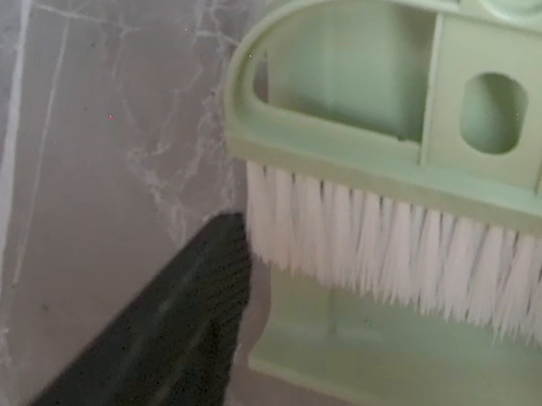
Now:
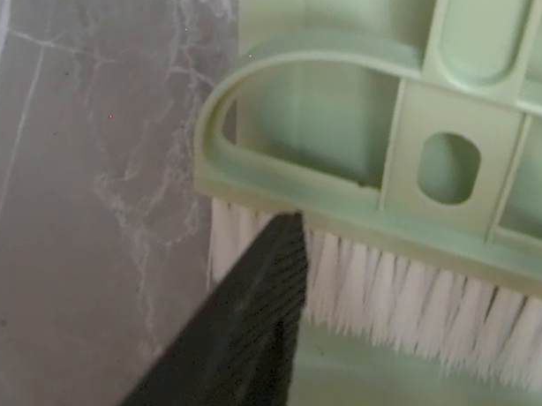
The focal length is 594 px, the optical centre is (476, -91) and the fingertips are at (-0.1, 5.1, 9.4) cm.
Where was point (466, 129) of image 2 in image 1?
[509, 67]
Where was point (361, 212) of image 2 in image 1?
[402, 168]
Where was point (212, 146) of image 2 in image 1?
[243, 106]
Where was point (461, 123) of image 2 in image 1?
[503, 60]
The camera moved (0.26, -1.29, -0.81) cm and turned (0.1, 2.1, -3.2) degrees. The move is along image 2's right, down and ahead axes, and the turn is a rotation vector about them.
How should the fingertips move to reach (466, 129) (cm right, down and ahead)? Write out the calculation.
In image 1: (509, 67)
Lens distortion: small, but non-square pixels can throw off triangulation
Depth by eye ≈ 11.6 cm
Right of the camera ≈ -0.2 cm
Down from the camera ≈ 4.0 cm
From the fingertips = (right, down, depth) - fingertips = (-0.2, 4.0, 11.6) - (-0.1, 5.1, 9.4) = (-0.1, -1.1, 2.2) cm
Would the fingertips close on that exact spot? no
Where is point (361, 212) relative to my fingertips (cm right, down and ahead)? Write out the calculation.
In image 1: (402, 168)
Lens distortion: small, but non-square pixels can throw off triangulation
Depth by eye ≈ 13.0 cm
Right of the camera ≈ -2.5 cm
Down from the camera ≈ 6.2 cm
From the fingertips = (right, down, depth) - fingertips = (-2.5, 6.2, 13.0) - (-0.1, 5.1, 9.4) = (-2.4, 1.1, 3.6) cm
Would the fingertips close on that exact spot? no
